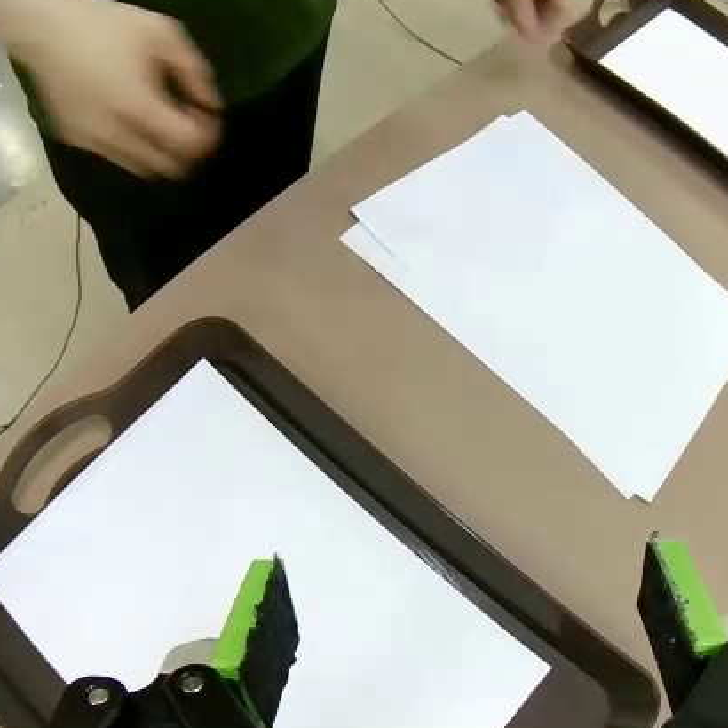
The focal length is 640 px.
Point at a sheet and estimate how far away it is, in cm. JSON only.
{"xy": [514, 245], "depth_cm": 49.6}
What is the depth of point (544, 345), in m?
0.464
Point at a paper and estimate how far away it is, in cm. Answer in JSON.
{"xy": [672, 59], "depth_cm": 64.8}
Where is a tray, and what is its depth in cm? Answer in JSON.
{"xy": [624, 9], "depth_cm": 67.0}
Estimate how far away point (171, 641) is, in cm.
32.9
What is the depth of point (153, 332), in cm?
41.2
